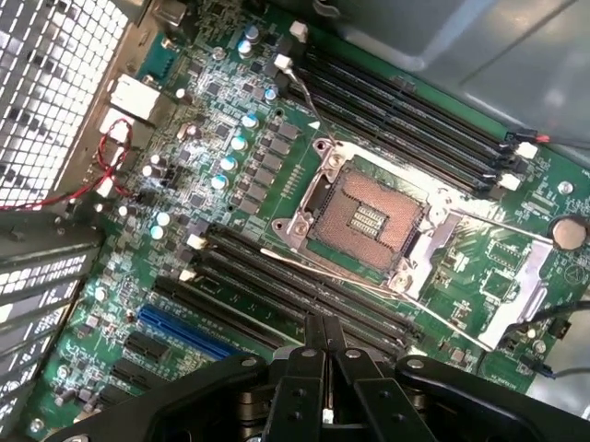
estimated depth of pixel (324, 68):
8.7 inches
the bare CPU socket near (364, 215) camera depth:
9.0 inches
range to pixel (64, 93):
6.7 inches
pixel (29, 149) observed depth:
6.6 inches
